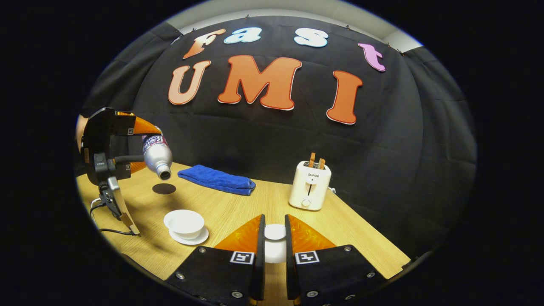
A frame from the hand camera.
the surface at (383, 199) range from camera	52.8 cm
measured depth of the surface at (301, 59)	47.1 cm
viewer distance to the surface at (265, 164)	62.9 cm
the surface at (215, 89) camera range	53.5 cm
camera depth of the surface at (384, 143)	50.8 cm
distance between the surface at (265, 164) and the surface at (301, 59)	60.4 cm
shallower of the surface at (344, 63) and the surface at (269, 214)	the surface at (269, 214)
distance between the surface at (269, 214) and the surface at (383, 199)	65.0 cm
